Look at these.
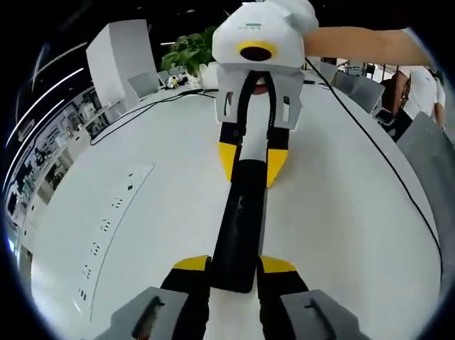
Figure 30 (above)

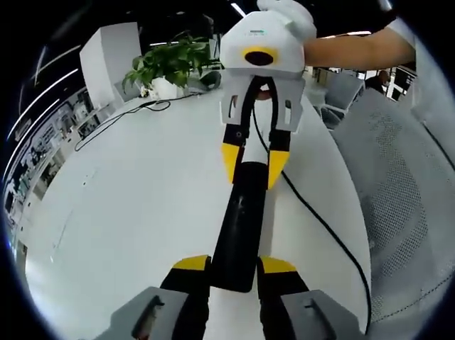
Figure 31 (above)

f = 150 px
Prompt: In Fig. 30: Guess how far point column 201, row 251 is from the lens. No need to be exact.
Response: 0.14 m

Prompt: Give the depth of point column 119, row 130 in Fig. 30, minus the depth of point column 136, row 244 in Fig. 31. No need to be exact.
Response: 0.26 m

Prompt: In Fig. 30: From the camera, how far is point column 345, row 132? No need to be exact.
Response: 0.26 m

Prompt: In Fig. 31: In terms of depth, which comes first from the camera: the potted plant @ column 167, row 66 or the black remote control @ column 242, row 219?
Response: the black remote control

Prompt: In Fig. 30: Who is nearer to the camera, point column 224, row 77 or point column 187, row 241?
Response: point column 224, row 77

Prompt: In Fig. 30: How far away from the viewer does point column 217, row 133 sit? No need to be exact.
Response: 0.28 m

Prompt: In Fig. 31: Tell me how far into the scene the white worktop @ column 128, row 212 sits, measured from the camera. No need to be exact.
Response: 0.19 m

